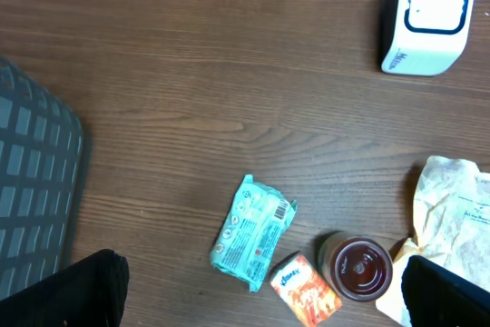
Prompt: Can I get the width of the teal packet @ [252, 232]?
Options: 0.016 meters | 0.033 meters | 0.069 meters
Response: 0.069 meters

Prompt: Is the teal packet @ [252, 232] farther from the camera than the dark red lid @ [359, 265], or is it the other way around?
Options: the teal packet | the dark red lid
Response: the teal packet

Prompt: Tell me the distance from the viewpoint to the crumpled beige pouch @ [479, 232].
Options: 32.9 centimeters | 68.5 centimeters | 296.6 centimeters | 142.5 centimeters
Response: 32.9 centimeters

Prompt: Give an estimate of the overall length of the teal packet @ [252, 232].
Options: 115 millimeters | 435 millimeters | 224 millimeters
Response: 115 millimeters

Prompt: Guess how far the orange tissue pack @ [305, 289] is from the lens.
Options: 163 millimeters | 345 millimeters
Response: 345 millimeters

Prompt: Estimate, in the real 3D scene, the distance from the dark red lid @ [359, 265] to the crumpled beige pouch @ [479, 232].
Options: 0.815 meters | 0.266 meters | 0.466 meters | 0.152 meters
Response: 0.152 meters

